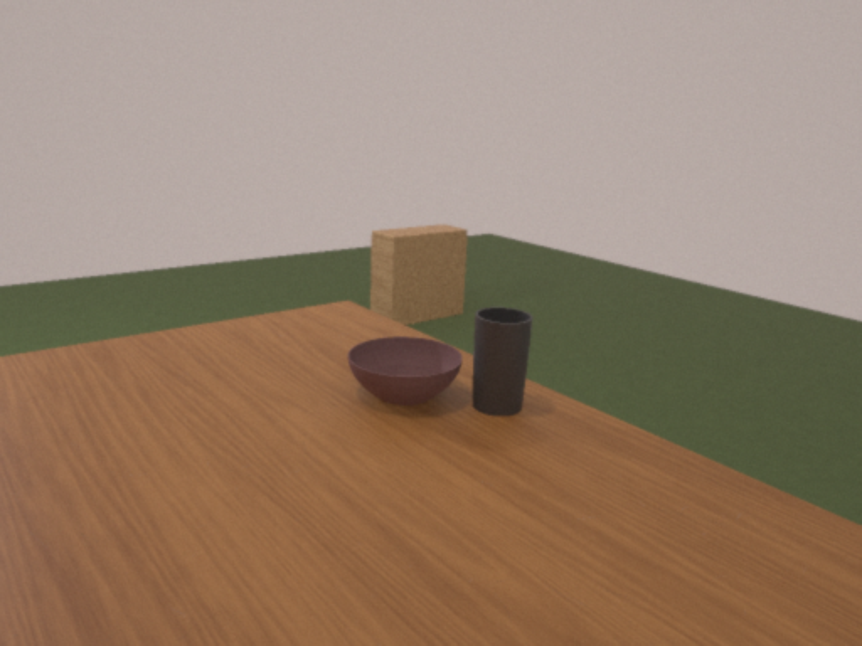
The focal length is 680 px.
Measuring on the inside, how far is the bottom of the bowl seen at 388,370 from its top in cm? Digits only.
4.6
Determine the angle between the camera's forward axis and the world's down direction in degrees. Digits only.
72
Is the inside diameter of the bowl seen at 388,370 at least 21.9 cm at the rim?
No
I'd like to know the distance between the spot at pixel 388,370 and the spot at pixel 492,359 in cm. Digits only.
15.9
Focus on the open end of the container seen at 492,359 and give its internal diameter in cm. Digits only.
5.7
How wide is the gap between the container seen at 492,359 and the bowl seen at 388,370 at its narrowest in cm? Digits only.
1.3
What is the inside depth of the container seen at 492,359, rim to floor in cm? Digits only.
10.5
